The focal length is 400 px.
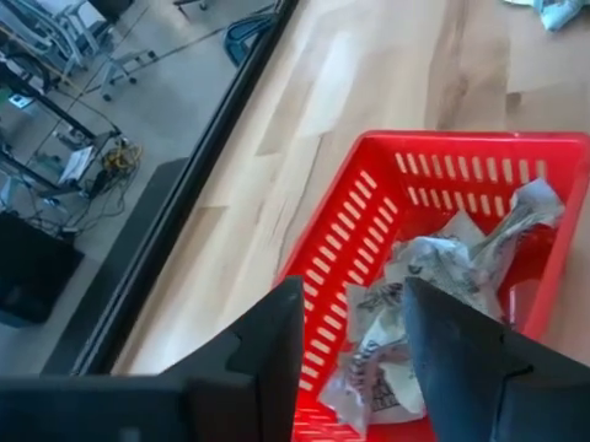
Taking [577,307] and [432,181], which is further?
[432,181]

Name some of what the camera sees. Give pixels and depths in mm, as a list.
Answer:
- basket (461, 155): 185 mm

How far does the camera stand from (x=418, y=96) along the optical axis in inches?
11.73

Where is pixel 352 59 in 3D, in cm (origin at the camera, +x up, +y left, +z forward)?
(15.4, -5.5, 37.8)

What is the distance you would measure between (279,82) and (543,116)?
0.909 feet

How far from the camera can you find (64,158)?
3.274 meters

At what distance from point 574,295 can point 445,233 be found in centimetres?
6.5

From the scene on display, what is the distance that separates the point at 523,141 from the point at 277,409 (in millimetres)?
148

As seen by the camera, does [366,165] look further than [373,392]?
Yes

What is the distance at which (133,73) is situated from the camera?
3965 millimetres

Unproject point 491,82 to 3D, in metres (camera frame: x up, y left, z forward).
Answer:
(0.095, -0.134, 0.264)

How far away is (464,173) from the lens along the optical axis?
0.192 metres

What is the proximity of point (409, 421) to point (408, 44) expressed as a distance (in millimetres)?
300

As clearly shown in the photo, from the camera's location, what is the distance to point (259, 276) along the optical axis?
0.285m

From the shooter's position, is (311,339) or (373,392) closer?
(373,392)

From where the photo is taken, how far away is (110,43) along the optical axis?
12.809ft

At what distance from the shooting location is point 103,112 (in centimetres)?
373.1

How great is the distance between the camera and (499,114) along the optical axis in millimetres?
245
